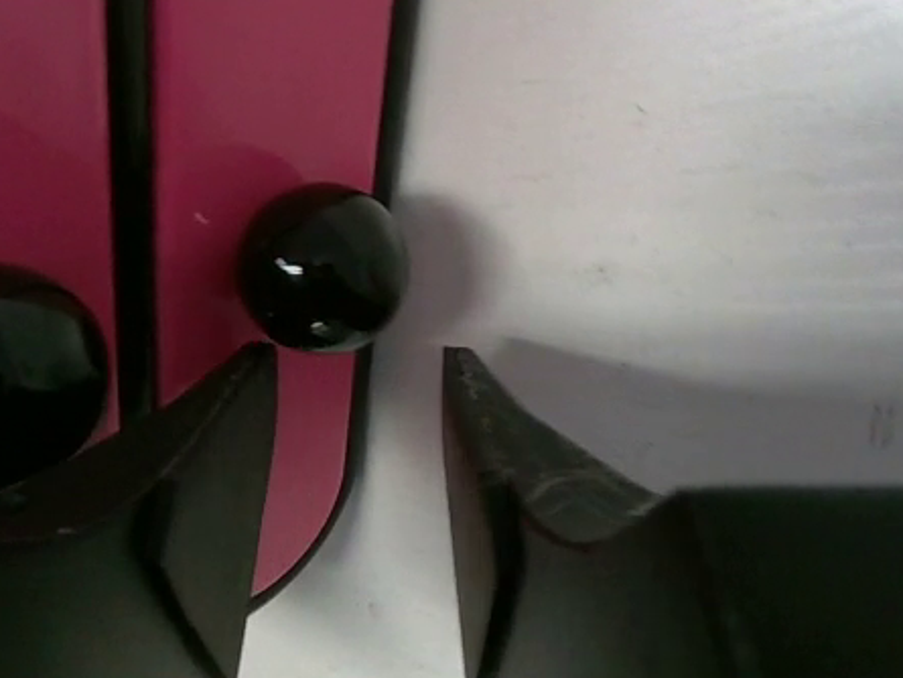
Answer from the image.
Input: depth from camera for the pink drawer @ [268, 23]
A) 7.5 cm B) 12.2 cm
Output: B) 12.2 cm
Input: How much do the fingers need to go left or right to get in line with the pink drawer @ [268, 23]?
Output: 1.3 cm to the left.
